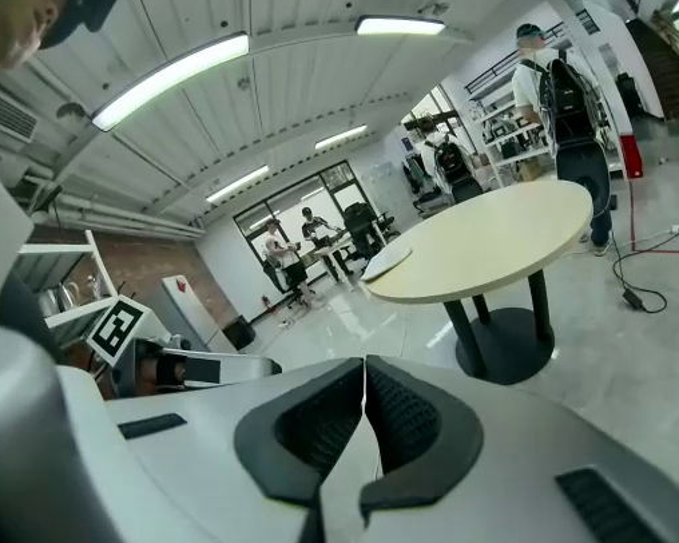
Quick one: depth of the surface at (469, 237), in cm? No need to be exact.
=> around 63 centimeters
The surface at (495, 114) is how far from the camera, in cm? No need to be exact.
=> around 203 centimeters
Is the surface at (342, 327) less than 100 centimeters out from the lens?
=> no
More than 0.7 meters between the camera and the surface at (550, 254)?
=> no
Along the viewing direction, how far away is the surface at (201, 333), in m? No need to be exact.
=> around 2.11 meters
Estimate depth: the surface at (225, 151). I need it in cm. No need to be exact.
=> around 280 centimeters
